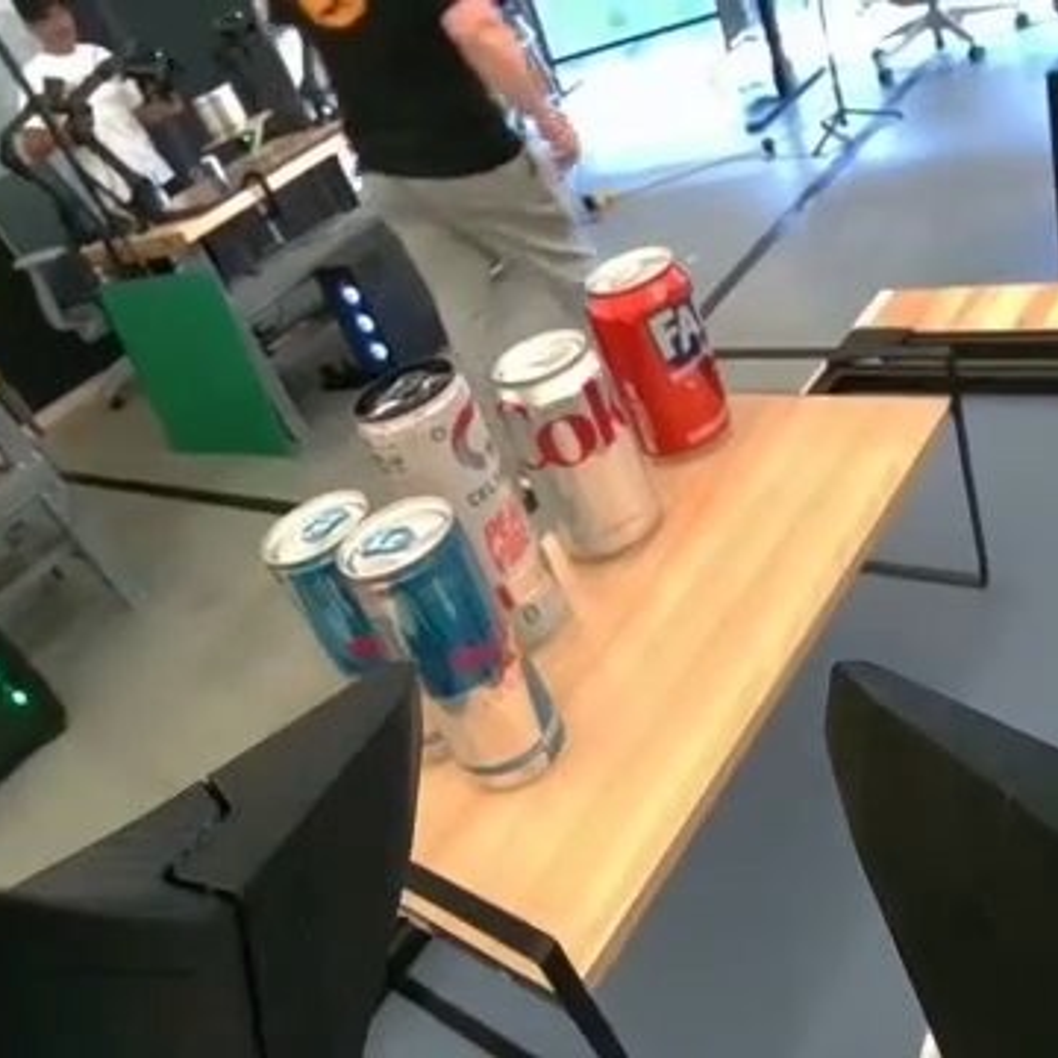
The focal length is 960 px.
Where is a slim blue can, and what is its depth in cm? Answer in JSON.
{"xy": [404, 556], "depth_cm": 34.0}
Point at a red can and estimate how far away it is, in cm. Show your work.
Position in the image: (648, 321)
Edge pixels: (624, 254), (690, 449)
Size in the image = √((690 - 624)² + (449 - 254)²) = 206 px
Real size ≈ 10.9 cm
Depth = focal length × real size / size in the image = 960 × 10.9 / 206 = 50.8 cm
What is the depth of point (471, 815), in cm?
39.6
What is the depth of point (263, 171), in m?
2.034
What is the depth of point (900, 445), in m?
0.469
